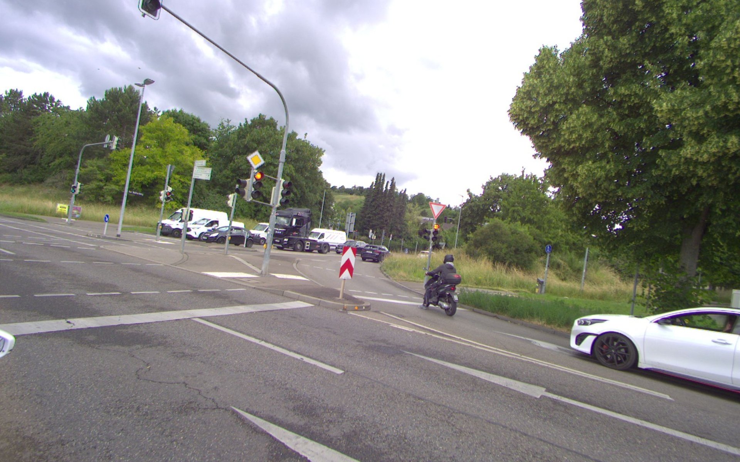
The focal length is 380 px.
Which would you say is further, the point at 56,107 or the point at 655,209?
the point at 56,107

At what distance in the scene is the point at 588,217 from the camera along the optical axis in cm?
1203

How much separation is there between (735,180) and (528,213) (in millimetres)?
26819

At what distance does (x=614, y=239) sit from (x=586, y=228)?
34.1 inches

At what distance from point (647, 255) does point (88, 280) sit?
15.0 m

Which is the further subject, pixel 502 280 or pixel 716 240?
pixel 502 280

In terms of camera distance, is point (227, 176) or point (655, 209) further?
point (227, 176)

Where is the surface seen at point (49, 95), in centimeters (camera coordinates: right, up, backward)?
(-4763, 2076, -5627)

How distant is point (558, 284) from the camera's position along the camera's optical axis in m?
24.9

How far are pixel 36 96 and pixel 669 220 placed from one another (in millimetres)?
74734

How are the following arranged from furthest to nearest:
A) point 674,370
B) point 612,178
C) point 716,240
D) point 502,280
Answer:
point 502,280 → point 716,240 → point 612,178 → point 674,370

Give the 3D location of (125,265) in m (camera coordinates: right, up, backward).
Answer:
(-6.91, -0.64, -10.65)

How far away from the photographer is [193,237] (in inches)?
1169

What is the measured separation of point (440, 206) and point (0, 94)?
90560mm

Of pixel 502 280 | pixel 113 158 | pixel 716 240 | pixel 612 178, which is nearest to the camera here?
pixel 612 178

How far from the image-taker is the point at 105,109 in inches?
1877

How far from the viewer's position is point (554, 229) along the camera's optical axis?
3325 centimetres

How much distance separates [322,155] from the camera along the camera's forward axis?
62583mm

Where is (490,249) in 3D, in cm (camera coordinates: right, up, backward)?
(815, -54, -2610)

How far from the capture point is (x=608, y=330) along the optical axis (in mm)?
6997

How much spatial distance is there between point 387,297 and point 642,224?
7.50 meters

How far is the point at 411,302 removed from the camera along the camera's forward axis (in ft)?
40.6

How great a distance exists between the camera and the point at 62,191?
2055 inches
